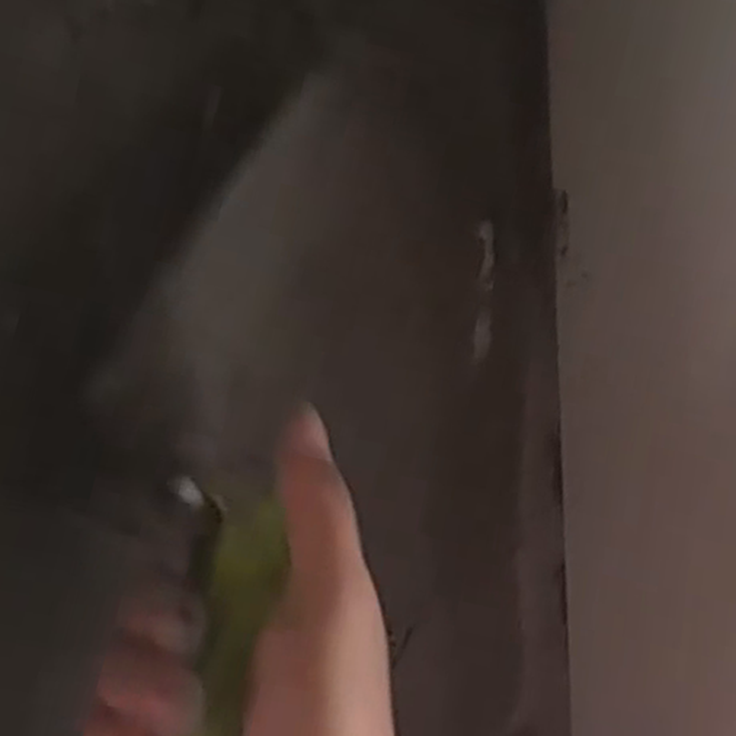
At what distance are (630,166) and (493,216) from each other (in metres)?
0.075

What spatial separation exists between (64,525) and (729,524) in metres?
0.289

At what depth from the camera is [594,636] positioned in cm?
51.9

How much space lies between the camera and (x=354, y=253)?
45.1 centimetres

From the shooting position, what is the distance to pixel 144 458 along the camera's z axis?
14.88 inches

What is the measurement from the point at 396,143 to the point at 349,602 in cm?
22.9

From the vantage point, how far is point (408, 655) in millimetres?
487

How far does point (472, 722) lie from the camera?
50.9 centimetres

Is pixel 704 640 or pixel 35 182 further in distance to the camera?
pixel 704 640

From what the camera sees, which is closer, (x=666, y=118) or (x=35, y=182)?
(x=35, y=182)

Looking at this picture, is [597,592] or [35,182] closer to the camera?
[35,182]

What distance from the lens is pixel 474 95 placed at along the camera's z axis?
0.488 meters

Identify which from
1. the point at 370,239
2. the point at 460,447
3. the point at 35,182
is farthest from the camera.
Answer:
the point at 460,447

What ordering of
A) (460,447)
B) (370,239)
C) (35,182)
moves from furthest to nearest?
1. (460,447)
2. (370,239)
3. (35,182)

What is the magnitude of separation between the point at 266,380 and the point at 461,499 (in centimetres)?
13.9

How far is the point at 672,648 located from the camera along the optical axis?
0.483 metres

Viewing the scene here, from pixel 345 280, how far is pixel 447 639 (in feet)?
0.611

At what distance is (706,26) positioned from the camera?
1.435 feet

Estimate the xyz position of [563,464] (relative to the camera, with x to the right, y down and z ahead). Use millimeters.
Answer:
(105, 50, 528)

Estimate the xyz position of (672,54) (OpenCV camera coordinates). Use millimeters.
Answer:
(149, -153, 454)

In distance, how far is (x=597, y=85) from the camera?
1.615 ft

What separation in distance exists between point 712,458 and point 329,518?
0.223 meters

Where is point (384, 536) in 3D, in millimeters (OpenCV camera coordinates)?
(9, 76, 473)
